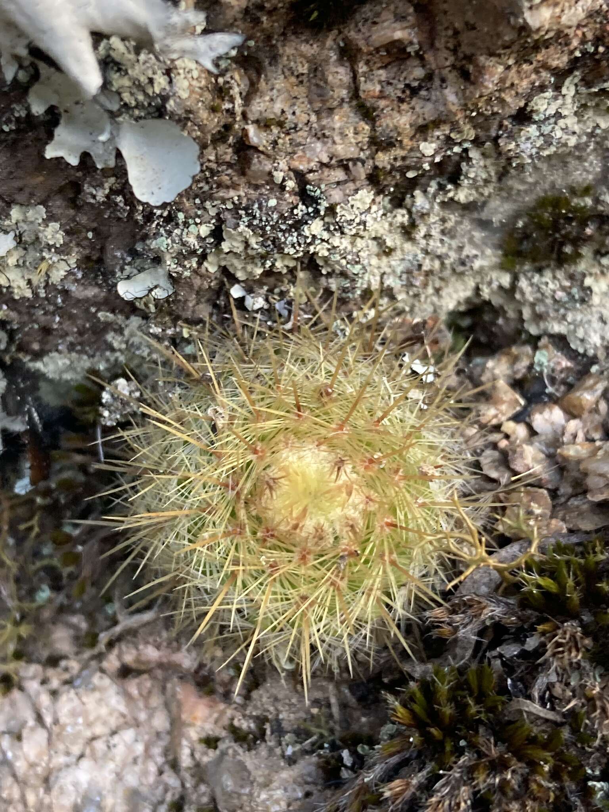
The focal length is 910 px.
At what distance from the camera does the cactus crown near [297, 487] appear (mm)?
Depth: 134mm.
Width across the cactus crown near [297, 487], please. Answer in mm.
It measures about 58mm.
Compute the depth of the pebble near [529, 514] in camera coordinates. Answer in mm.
151mm or so.
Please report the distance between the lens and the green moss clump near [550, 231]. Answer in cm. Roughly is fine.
It's 15cm away.
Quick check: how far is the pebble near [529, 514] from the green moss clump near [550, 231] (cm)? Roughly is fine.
I'd say 5cm.
